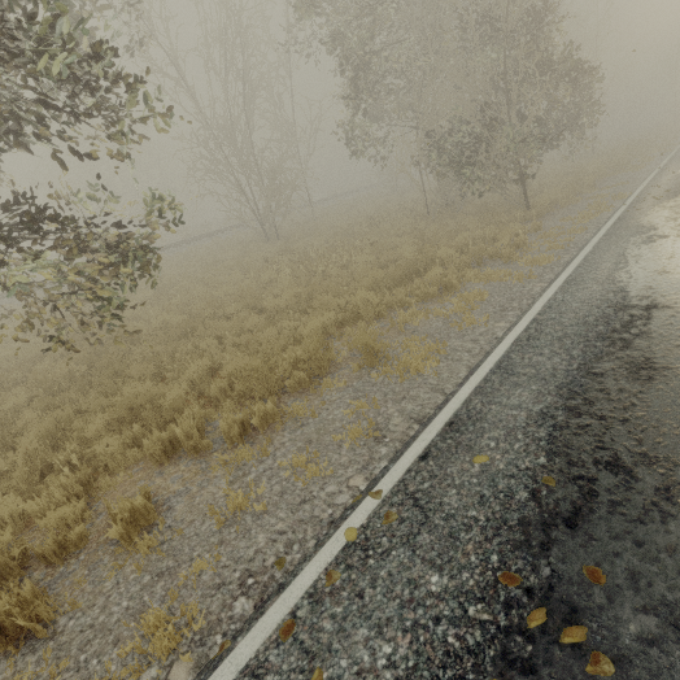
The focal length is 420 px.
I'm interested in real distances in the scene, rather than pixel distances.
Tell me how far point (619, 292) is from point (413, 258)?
6.00m

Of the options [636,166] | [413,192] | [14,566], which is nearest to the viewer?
[14,566]

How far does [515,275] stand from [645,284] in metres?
2.67

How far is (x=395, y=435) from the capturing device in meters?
4.88

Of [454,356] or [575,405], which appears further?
[454,356]

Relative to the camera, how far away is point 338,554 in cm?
342

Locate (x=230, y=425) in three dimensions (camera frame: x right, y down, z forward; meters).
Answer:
(-1.42, 1.10, 5.58)

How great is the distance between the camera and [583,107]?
1791 centimetres

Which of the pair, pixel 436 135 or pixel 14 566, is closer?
pixel 14 566

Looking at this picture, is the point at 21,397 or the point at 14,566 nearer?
the point at 14,566

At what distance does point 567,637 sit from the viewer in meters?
2.37

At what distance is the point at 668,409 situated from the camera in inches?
149

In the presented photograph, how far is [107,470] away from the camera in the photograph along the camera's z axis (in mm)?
6071

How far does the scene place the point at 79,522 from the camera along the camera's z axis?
4.63 m

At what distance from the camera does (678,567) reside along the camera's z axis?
2528mm

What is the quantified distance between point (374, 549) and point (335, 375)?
11.7 feet

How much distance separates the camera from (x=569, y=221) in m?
12.6

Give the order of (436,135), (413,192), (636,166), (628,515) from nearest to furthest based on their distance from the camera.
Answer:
(628,515)
(436,135)
(636,166)
(413,192)

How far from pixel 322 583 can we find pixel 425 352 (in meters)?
4.14

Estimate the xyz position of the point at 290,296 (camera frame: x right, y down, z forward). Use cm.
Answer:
(-120, -108, 1024)

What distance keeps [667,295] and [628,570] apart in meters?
4.98

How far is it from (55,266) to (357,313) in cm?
545

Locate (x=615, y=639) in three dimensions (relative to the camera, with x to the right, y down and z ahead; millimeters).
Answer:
(1550, 1672, 2301)
